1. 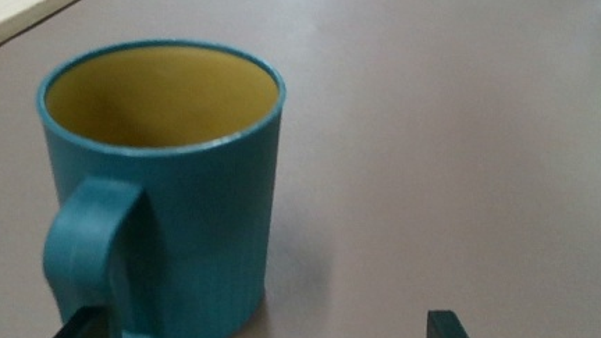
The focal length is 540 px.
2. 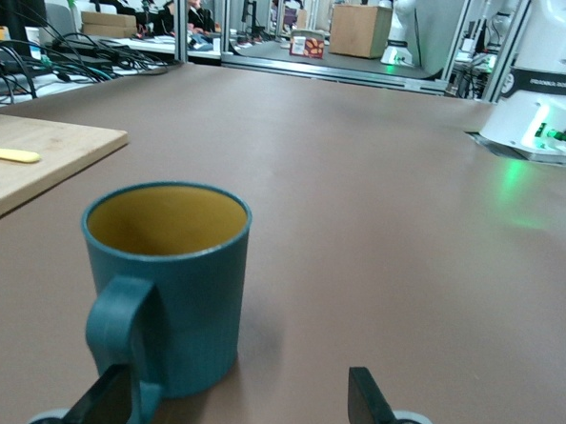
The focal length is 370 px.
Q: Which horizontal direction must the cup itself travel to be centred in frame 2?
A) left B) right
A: B
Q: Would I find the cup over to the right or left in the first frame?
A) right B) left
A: B
